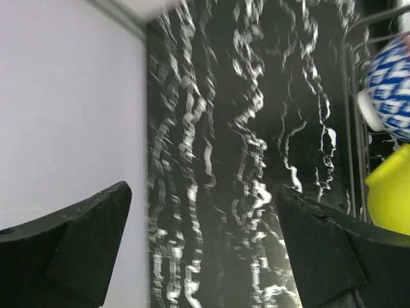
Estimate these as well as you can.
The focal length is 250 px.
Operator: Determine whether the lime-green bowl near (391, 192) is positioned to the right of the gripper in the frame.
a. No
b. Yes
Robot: b.
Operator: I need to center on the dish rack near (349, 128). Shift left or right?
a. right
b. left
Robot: a.
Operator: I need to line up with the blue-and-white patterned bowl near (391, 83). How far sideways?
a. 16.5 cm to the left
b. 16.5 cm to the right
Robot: b.
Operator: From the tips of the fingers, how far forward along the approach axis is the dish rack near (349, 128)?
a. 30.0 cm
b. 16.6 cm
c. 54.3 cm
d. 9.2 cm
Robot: b.
